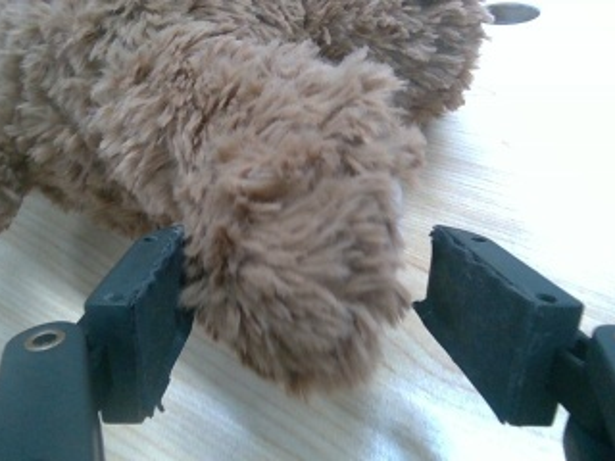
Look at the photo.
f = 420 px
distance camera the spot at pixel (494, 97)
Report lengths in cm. approx. 25.8 cm
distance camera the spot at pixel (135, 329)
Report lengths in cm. approx. 6.4 cm
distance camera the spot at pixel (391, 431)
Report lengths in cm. approx. 12.8 cm
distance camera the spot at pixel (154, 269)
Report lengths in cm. approx. 7.3 cm
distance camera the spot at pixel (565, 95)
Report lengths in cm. approx. 25.2 cm
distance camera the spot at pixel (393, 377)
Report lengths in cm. approx. 14.0 cm
